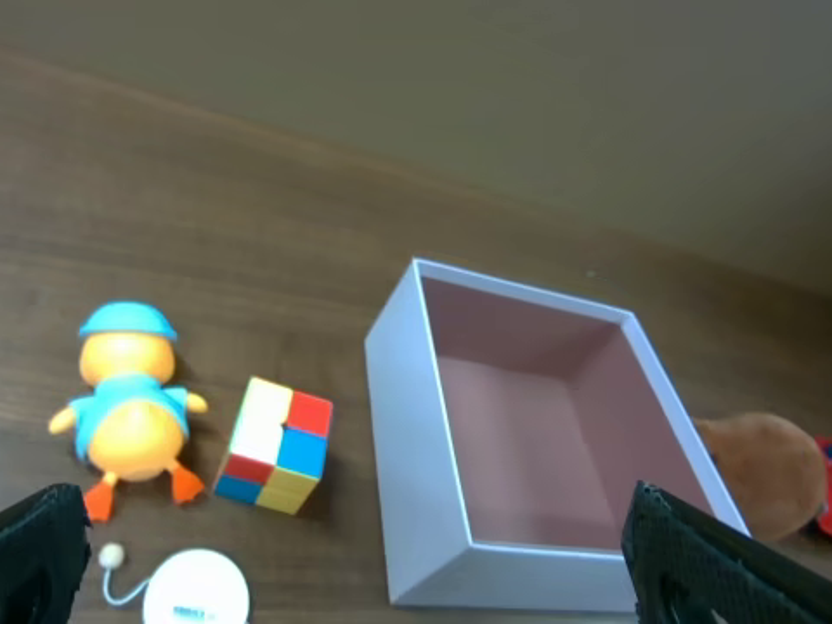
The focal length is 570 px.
- I need the width of the colour cube. Use metres.
- 0.050 metres
- Please tell me whether the plush or the colour cube is farther from the camera.
- The plush
- From the colour cube near (271, 474), how far is the plush near (767, 456)? Use metres.
- 0.358 metres
